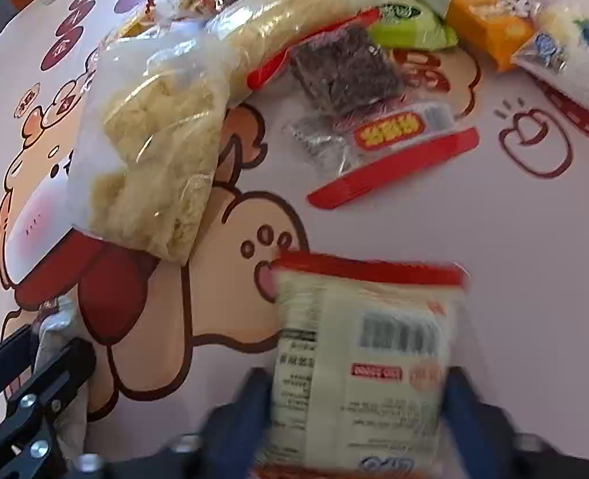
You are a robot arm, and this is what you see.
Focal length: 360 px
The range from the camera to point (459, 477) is 0.097 m.
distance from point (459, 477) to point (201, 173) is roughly 0.153 m
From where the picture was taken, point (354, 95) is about 0.142 m away.
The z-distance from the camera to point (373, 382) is 0.099 m.
